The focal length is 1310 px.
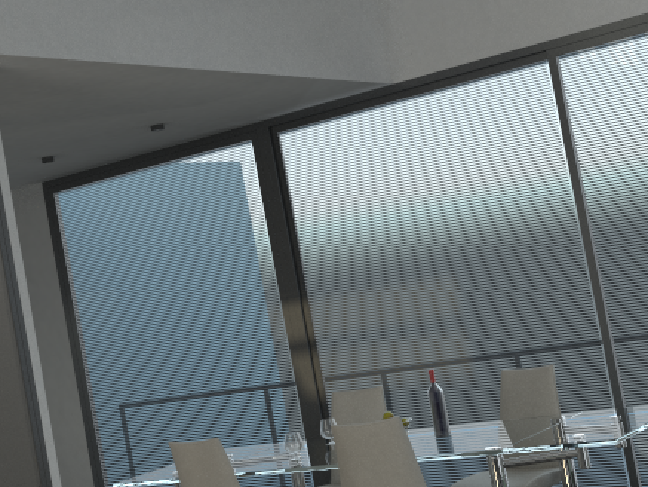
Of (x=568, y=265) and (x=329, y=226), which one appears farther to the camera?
(x=329, y=226)

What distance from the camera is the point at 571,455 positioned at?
574cm

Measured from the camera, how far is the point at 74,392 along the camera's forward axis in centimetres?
959

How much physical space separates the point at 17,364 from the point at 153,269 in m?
3.96

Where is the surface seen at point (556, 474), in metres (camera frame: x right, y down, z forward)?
(1.13, 1.13, 6.54)

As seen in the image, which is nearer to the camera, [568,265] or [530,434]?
[530,434]

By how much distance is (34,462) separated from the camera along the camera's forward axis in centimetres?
520

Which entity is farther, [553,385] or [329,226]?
[329,226]

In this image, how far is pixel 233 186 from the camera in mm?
8729

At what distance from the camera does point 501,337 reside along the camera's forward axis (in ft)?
25.8

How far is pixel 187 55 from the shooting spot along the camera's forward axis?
6304 mm

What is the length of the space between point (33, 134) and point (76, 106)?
2.43ft

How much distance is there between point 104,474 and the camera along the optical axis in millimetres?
9501

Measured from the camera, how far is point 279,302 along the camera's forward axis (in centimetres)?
863

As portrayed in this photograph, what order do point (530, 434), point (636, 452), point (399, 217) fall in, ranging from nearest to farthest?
point (530, 434) → point (636, 452) → point (399, 217)

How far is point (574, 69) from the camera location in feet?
24.6

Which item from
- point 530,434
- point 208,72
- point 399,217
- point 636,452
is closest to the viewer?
point 530,434

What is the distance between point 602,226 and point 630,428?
203cm

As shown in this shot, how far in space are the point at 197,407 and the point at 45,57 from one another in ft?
13.4

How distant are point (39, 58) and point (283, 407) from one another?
3821 mm

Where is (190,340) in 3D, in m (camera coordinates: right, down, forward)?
(-0.92, 0.67, 9.02)

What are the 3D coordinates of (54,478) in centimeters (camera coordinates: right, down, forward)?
(-109, 95, 526)

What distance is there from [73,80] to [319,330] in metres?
2.97
